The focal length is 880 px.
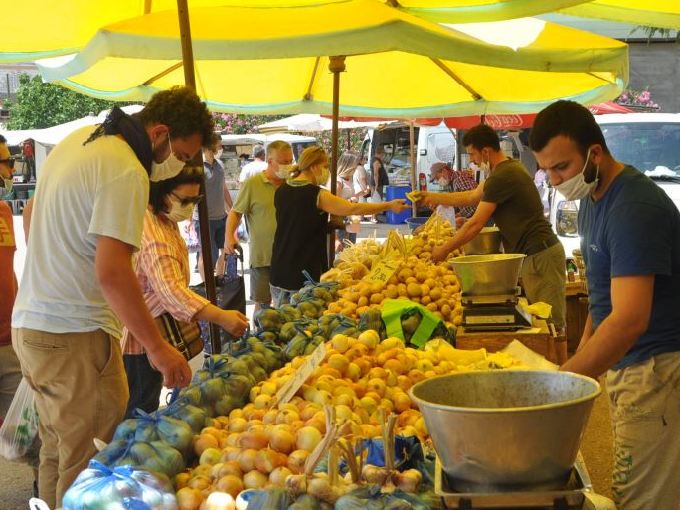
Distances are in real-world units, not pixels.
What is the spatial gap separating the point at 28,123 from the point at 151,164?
39.6m

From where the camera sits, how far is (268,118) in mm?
44636

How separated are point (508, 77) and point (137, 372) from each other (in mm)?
5442

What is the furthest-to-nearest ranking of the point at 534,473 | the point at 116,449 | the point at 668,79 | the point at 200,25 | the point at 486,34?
the point at 668,79 → the point at 486,34 → the point at 200,25 → the point at 116,449 → the point at 534,473

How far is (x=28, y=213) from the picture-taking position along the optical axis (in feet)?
19.1

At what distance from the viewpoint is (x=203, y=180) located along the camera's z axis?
4197 mm

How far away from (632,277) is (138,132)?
178 centimetres

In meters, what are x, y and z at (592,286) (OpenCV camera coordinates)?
(0.87, 0.11, 3.02)

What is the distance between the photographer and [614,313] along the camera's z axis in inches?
105

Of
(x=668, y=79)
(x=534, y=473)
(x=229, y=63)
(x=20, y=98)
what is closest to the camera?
(x=534, y=473)

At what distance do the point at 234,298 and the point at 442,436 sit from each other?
12.8 ft

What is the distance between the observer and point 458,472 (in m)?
1.84

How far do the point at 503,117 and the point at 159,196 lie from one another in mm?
12487

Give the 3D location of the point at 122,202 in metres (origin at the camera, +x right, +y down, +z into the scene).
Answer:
(-0.75, -0.18, 3.03)

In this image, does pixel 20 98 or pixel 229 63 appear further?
pixel 20 98

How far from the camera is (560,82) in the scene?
8.16 metres

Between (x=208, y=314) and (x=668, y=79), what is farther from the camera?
(x=668, y=79)

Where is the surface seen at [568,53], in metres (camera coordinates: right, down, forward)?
(1.38, -1.22, 5.32)

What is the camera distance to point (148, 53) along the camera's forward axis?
436cm

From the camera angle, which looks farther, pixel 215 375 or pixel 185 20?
pixel 185 20

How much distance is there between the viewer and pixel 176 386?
3477 millimetres

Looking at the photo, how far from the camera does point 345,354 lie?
135 inches

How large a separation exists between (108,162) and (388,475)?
1.48m
